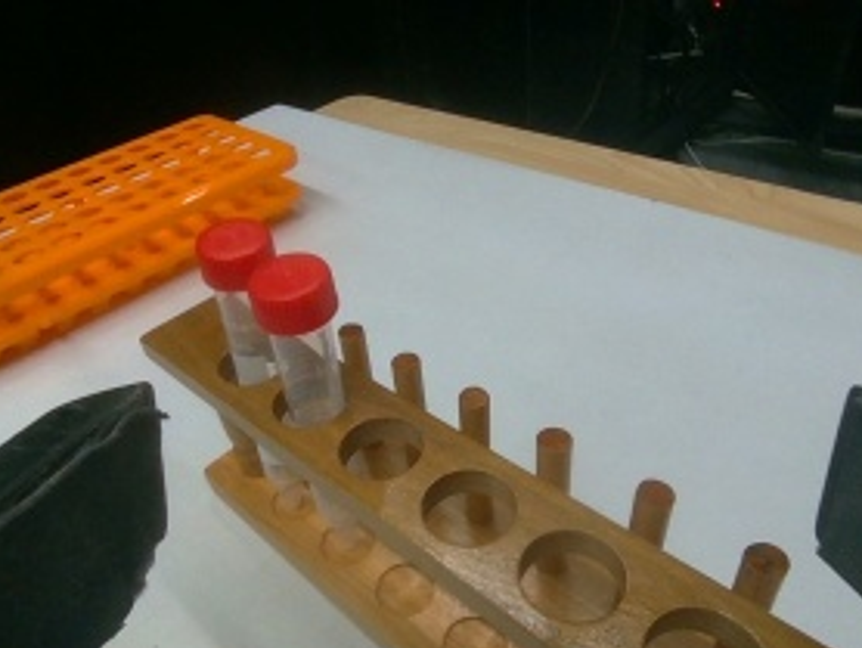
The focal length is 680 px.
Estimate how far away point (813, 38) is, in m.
1.488
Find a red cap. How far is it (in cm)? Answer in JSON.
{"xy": [293, 286], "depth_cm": 15.8}
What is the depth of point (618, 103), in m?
1.545
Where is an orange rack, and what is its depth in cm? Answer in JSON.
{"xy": [63, 243], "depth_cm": 38.2}
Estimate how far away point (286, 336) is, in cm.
16.3
